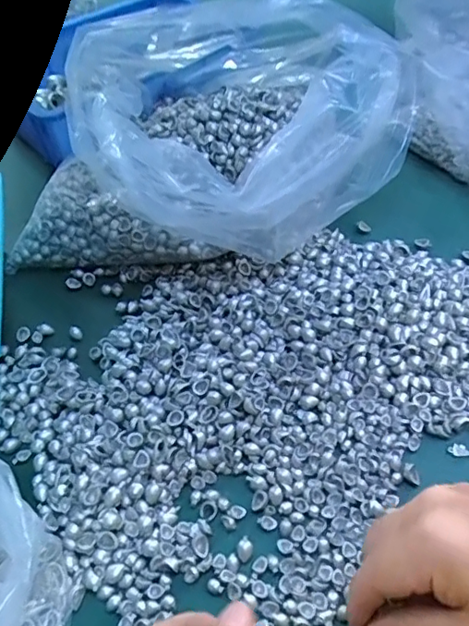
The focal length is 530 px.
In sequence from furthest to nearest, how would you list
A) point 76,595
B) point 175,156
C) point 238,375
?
point 175,156 → point 238,375 → point 76,595

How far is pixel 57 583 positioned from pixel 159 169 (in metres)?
0.321

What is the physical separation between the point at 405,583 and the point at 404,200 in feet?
1.182

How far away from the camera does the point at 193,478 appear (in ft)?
1.106

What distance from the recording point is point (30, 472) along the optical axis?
34.8 centimetres

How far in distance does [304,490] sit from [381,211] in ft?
0.924

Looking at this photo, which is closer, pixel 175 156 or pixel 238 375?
pixel 238 375

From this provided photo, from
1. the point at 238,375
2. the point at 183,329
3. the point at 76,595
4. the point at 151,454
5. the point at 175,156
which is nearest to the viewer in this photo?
the point at 76,595

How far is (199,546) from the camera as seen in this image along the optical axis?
31.0 centimetres

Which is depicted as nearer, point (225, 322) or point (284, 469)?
point (284, 469)

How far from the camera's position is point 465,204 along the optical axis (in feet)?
1.629

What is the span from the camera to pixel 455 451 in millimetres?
343

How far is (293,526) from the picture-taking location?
315 mm

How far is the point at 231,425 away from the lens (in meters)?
0.354

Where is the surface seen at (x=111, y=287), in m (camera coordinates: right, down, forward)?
(-0.107, -0.022, 0.458)

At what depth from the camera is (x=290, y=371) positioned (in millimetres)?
384

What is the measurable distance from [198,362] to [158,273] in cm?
11.6

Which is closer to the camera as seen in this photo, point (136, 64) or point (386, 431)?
point (386, 431)

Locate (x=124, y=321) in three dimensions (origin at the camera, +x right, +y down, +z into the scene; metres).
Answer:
(-0.091, 0.007, 0.434)

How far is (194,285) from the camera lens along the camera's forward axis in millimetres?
448

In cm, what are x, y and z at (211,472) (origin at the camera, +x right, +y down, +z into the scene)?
(-1.5, 10.3, 33.9)

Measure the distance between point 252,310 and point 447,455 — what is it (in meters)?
0.173

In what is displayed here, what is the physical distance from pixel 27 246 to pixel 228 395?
0.798ft
